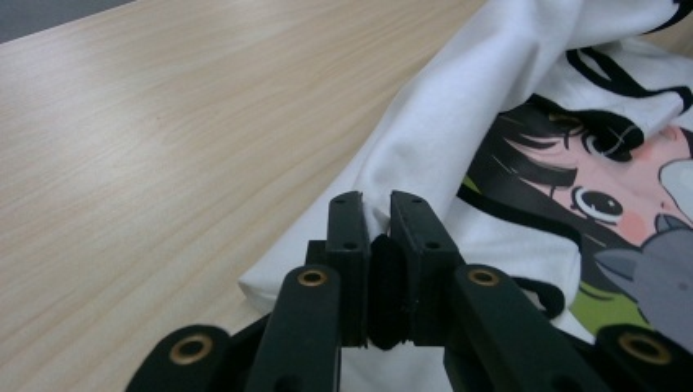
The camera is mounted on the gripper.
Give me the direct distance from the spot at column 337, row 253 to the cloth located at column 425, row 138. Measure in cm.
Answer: Straight line: 7.4 centimetres.
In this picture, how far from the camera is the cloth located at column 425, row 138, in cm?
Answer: Roughly 13.4 centimetres.
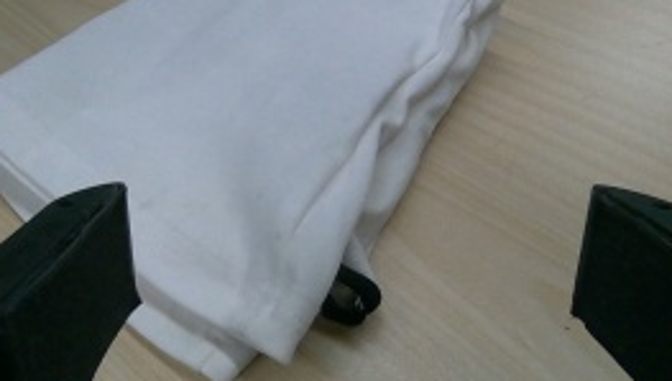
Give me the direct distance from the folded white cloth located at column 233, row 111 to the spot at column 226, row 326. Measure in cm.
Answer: Straight line: 8.4 centimetres.
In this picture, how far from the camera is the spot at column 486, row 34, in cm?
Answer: Roughly 24.1 centimetres.
